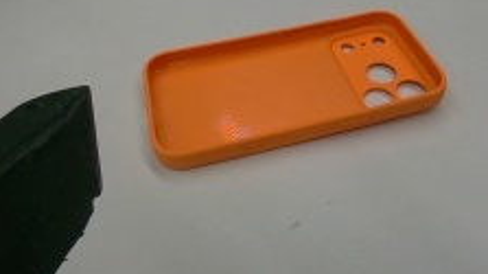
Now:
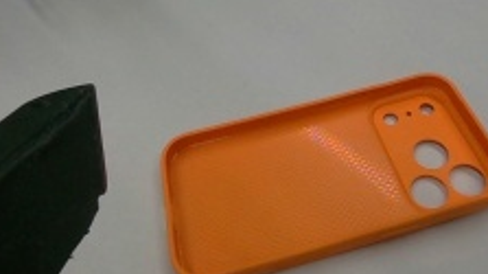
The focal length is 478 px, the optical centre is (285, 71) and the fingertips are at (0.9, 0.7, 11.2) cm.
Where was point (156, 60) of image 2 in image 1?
[139, 3]
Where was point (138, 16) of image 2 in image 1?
out of view
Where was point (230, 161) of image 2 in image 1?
[205, 75]
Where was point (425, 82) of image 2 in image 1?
[378, 19]
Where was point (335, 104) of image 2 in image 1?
[298, 34]
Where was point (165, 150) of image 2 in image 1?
[147, 64]
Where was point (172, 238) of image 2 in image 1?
[153, 130]
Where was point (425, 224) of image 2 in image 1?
[374, 120]
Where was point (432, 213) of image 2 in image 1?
[378, 109]
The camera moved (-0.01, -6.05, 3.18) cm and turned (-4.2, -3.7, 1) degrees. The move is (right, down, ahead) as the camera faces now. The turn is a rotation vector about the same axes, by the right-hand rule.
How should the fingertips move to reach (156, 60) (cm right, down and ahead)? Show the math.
Same point in image 1: (139, 3)
Lens distortion: small
Without the rotation = (139, 3) rotated by (4.2, 3.7, -1) degrees = (169, -29)
Shift in y = -29 - 60 = -89 px
Pixels from centre = -29 - 71 = -100 px
Depth = (focal length · move down - pixels from centre · move ahead) / shift = (478 · (-6.05) - (-100) · 3.18) / (-89) = (-2891.9 - (-318)) / (-89) = -2573.9 / (-89) = 28.9 cm
Right of the camera = (x - centre x) · depth / focal length = (156 - 285) · 28.9 / 478 = -7.8 cm
Down from the camera = (y - centre y) · depth / focal length = (60 - 71) · 28.9 / 478 = -0.7 cm
Offset = (right, down, depth) - fingertips = (-7.8, -0.7, 28.9) - (0.9, 0.7, 11.2) = (-8.7, -1.4, 17.7) cm
Between the fingers? no
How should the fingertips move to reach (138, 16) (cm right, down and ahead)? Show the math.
Same point in image 1: out of view, so can't triangulate
Depth by eye ≈ 31.6 cm
Right of the camera = (x - centre x) · depth / focal length = (138 - 285) · 31.6 / 478 = -9.7 cm
Down from the camera = (y - centre y) · depth / focal length = (16 - 71) · 31.6 / 478 = -3.6 cm
Offset = (right, down, depth) - fingertips = (-9.7, -3.6, 31.6) - (0.9, 0.7, 11.2) = (-10.6, -4.3, 20.4) cm
Between the fingers? no
